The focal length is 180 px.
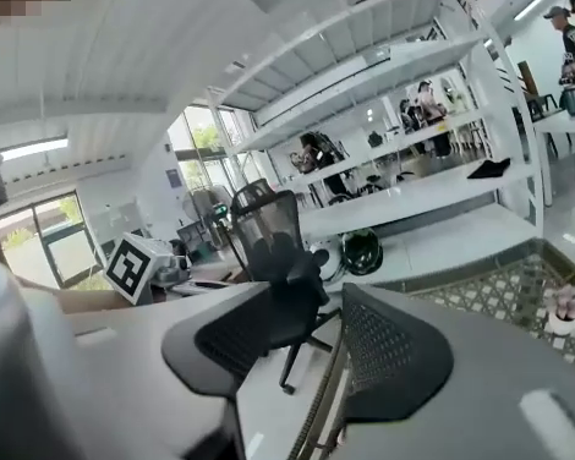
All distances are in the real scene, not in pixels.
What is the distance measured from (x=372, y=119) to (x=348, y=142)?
1.254 m

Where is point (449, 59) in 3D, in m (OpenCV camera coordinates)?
(1.103, -1.113, 0.613)

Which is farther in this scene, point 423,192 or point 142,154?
point 142,154

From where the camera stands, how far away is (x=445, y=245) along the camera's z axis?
109.2 centimetres

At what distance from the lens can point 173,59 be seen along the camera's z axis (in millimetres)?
1338

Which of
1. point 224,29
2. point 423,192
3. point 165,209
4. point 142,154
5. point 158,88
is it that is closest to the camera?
point 423,192

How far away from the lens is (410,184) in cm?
130.9

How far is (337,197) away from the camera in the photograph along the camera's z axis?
1850 millimetres

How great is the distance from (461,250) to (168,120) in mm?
3770

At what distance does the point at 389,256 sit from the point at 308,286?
30.29 inches

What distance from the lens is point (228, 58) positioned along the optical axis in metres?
1.486

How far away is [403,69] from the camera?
2.227 ft

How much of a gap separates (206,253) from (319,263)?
9.967 feet

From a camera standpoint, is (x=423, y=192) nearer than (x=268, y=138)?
Yes

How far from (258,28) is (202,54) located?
29.99 inches

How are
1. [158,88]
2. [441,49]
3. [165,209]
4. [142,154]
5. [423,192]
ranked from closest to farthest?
[441,49] → [423,192] → [158,88] → [142,154] → [165,209]

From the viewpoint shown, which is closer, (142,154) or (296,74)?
(296,74)

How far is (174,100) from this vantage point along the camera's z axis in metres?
1.987

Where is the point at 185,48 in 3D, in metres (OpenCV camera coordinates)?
(-1.190, -1.859, 1.259)

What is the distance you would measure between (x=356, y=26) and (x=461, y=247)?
1.680 m

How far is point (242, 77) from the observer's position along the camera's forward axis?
0.991 meters

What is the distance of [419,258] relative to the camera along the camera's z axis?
115.7 cm

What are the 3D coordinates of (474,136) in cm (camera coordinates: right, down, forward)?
(302.5, -137.0, 182.7)
